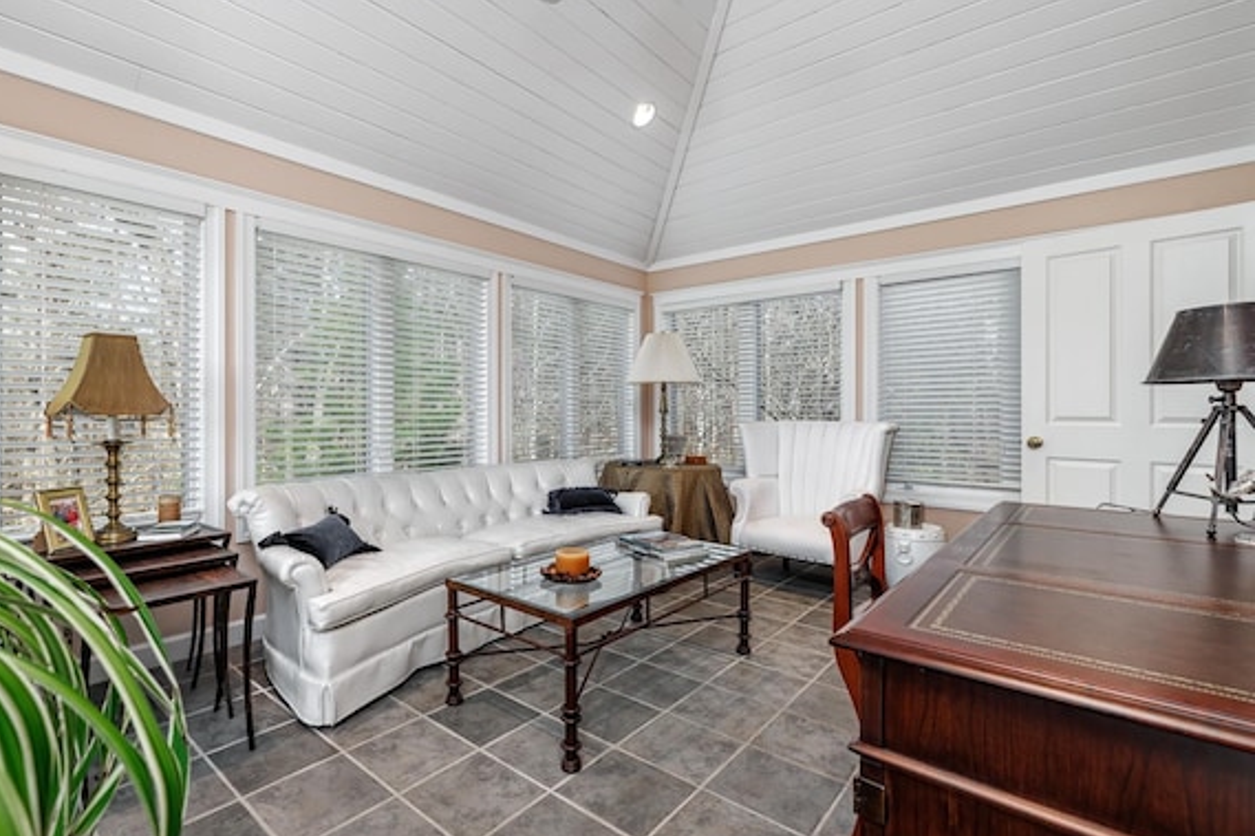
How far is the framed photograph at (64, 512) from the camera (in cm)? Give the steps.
Edges: (63, 487), (63, 550)
True size: about 23.3 cm
Size in pixels = 550 - 487 = 63 px
Focal length: about 610 px
Depth = focal length * true size / size in pixels = 610 * 23.3 / 63 = 225.6 cm
